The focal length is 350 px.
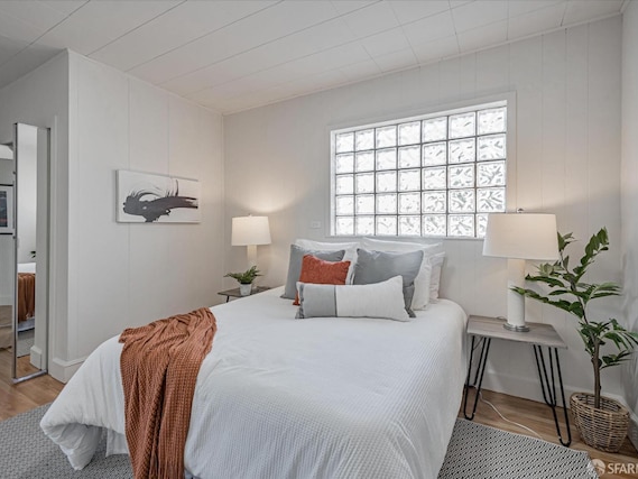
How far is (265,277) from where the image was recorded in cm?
379

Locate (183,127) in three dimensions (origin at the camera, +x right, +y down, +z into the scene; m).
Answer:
(-1.44, -1.18, 3.64)

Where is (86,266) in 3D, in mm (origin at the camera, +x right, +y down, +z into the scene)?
(-1904, 220, 2789)

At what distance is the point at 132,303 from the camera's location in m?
3.15

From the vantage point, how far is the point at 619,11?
230 cm

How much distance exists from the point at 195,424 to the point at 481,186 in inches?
101

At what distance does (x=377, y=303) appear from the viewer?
87.0 inches

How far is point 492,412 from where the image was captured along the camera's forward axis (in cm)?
241

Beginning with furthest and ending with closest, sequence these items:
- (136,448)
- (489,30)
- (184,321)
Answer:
1. (489,30)
2. (184,321)
3. (136,448)

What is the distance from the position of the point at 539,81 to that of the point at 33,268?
4.17 metres

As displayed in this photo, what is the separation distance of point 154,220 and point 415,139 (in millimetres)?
2531

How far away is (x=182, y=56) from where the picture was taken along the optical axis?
9.17 feet

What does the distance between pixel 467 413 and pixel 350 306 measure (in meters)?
1.10

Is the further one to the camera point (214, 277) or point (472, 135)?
point (214, 277)

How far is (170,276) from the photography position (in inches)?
138

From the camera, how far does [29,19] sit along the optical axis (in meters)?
2.27

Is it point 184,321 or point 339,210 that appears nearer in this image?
point 184,321

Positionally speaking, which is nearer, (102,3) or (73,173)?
(102,3)

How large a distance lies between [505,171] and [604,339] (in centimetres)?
130

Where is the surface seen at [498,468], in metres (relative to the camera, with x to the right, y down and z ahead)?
(0.91, 1.17, 1.83)

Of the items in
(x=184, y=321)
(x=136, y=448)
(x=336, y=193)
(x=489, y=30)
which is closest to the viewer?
(x=136, y=448)

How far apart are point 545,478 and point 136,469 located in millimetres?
1901

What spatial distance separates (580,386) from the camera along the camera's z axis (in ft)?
8.01
